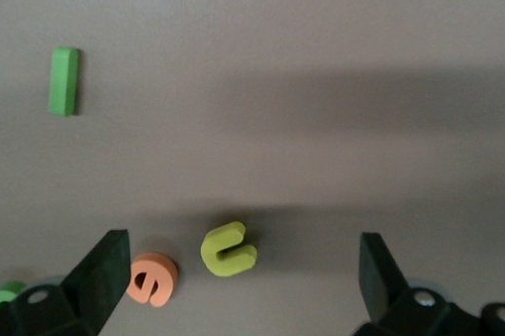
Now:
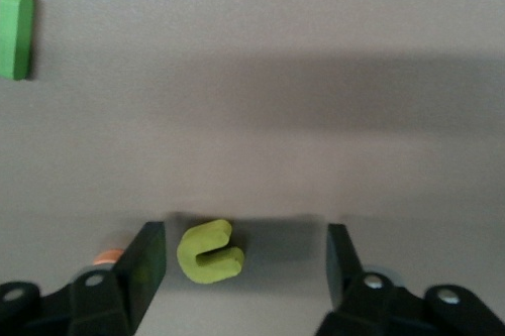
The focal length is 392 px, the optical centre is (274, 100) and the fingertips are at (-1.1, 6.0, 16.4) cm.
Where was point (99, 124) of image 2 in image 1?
[132, 148]
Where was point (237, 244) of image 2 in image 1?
[250, 241]
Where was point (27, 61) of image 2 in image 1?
[74, 100]
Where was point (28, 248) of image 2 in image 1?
[76, 254]
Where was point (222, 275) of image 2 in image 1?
[239, 269]
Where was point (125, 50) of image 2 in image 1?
[152, 87]
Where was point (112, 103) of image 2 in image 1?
[143, 130]
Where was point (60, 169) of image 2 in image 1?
[101, 186]
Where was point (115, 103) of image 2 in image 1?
[145, 129]
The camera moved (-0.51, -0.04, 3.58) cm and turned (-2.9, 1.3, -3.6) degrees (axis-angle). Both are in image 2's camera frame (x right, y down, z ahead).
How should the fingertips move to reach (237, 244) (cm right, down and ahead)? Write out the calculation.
Same point in image 1: (250, 241)
Lens distortion: small
With the camera's turn undone = (250, 241) rotated by (2.9, -1.3, 3.6) degrees = (233, 217)
Shift in y = 217 - 244 = -27 px
Pixels from centre = 217 - 100 = 117 px
Depth = (focal length · move down - pixels from centre · move ahead) / shift = (392 · (-0.04) - 117 · 3.58) / (-27) = (-15.68 - 418.86) / (-27) = -434.54 / (-27) = 16.1 cm
Right of the camera = (x - centre x) · depth / focal length = (237 - 274) · 16.1 / 392 = -1.5 cm
Down from the camera = (y - centre y) · depth / focal length = (244 - 100) · 16.1 / 392 = 5.9 cm
Offset = (right, down, depth) - fingertips = (-1.5, 5.9, 16.1) - (-1.1, 6.0, 16.4) = (-0.4, -0.1, -0.3) cm
Between the fingers? yes
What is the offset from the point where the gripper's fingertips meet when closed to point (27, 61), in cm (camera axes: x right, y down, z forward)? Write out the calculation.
Same point in image 1: (74, 100)
Lens distortion: small
With the camera's turn undone = (74, 100) rotated by (2.9, -1.3, 3.6) degrees = (63, 67)
Shift in x = 63 - 27 = 36 px
Pixels from centre = 63 - 274 = -211 px
Depth = (focal length · move right - pixels from centre · move ahead) / shift = (392 · (-0.51) - (-211) · 3.58) / 36 = (-199.92 - (-755.38)) / 36 = 555.46 / 36 = 15.4 cm
Right of the camera = (x - centre x) · depth / focal length = (27 - 274) · 15.4 / 392 = -9.7 cm
Down from the camera = (y - centre y) · depth / focal length = (61 - 100) · 15.4 / 392 = -1.5 cm
Offset = (right, down, depth) - fingertips = (-9.7, -1.5, 15.4) - (-1.1, 6.0, 16.4) = (-8.6, -7.5, -1.0) cm
Between the fingers? no
